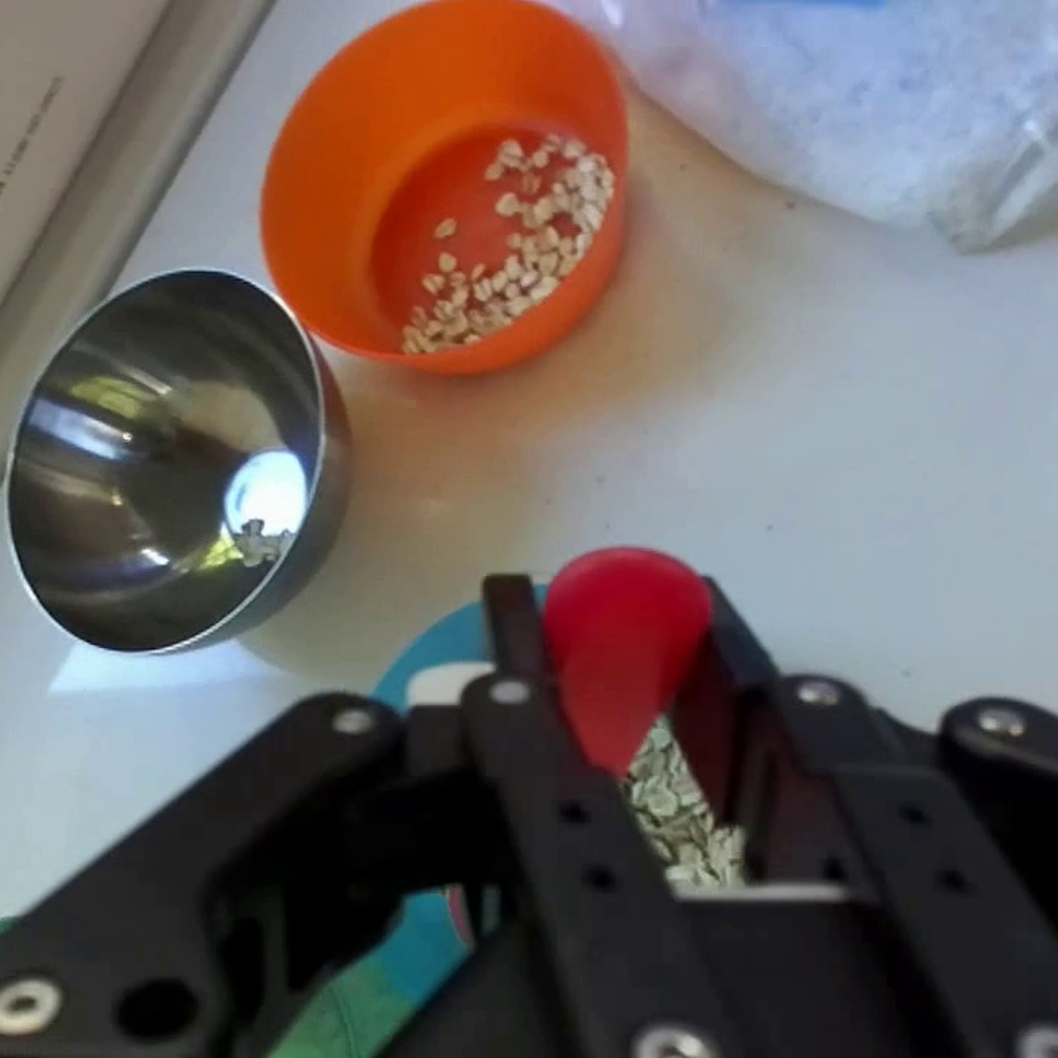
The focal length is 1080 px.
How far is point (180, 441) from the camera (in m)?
0.365
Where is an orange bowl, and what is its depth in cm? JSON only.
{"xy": [473, 75], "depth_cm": 35.5}
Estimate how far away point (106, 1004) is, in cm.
8.1
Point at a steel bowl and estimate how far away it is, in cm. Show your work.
Position in the image: (180, 443)
Edge pixels: (177, 272), (177, 650)
Size in the image = 650 - 272 = 378 px
True size ~ 11.9 cm
Distance from the camera = focal length * true size / size in the image = 1080 * 11.9 / 378 = 34.0 cm
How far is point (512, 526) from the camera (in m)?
0.339
